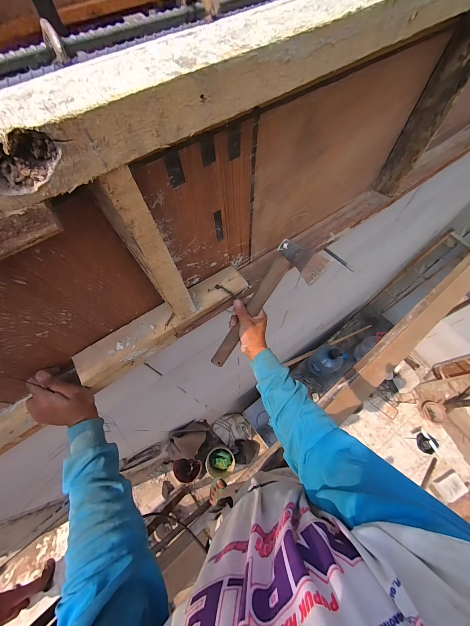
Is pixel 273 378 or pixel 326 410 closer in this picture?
pixel 273 378

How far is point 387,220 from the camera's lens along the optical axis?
3.608ft

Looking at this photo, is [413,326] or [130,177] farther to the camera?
[413,326]

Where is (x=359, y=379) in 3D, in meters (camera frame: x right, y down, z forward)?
(0.744, 0.395, 1.440)

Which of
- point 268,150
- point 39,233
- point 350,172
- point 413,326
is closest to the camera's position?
point 39,233

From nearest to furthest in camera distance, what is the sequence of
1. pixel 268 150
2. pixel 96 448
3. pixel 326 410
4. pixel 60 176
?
pixel 60 176, pixel 268 150, pixel 96 448, pixel 326 410

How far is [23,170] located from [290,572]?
1.308ft

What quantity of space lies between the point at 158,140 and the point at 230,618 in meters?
0.419

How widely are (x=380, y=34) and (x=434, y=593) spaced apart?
49.1 centimetres

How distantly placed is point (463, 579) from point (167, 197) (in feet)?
1.441

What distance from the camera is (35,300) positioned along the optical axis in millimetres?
306

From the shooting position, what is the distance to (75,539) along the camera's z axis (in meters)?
0.337

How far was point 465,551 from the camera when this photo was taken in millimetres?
184

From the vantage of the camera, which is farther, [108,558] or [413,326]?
[413,326]

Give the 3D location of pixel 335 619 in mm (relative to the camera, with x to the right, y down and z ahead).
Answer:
(73, 223, 175)

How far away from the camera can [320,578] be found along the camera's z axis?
0.700 feet

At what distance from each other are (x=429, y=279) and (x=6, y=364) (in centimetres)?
279.9

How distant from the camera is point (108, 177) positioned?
198mm

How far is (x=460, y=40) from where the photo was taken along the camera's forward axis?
39.1cm

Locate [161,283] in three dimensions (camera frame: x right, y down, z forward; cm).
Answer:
(-10.4, -4.1, 34.2)

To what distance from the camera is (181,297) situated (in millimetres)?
397

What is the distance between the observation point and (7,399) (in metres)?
0.411

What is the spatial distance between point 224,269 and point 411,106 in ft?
1.595
